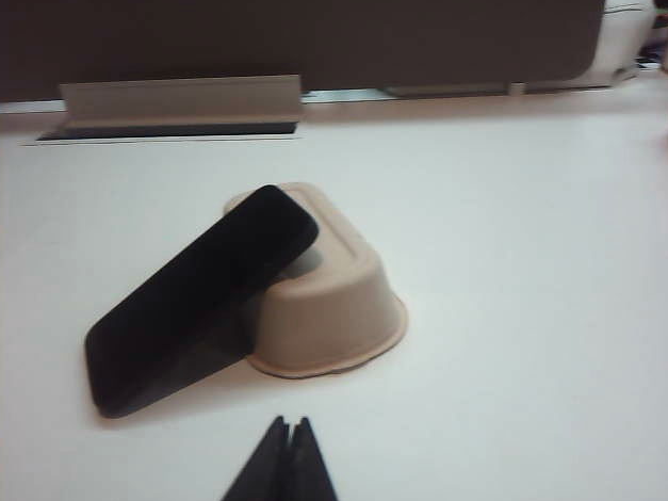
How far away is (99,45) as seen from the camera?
72.1 cm

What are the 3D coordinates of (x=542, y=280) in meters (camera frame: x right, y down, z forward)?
(0.153, 0.022, 0.356)

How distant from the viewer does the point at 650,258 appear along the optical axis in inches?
14.58

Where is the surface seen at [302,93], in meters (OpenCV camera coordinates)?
(-0.048, -0.238, 0.733)

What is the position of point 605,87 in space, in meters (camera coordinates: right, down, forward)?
(0.411, -0.246, 0.733)

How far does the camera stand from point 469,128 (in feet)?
2.062

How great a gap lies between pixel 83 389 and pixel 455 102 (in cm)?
62.0

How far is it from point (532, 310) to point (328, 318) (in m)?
0.144

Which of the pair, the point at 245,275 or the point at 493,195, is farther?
the point at 493,195

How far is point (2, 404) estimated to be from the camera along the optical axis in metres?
0.290

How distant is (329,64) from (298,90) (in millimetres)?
61

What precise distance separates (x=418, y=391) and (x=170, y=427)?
0.457 ft

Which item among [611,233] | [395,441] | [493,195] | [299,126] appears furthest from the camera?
[299,126]

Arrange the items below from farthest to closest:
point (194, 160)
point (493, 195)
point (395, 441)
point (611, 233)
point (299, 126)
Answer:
point (299, 126) → point (194, 160) → point (493, 195) → point (611, 233) → point (395, 441)

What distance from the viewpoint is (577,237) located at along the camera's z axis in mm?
401

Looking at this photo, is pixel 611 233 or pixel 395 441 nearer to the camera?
pixel 395 441

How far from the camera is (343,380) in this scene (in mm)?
289

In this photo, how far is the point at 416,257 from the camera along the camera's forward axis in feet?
1.285

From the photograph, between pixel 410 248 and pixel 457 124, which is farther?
pixel 457 124

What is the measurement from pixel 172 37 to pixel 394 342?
23.81 inches

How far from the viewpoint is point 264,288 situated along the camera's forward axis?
0.944ft

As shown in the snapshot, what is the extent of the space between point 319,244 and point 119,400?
0.489ft

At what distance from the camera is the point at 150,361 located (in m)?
0.276
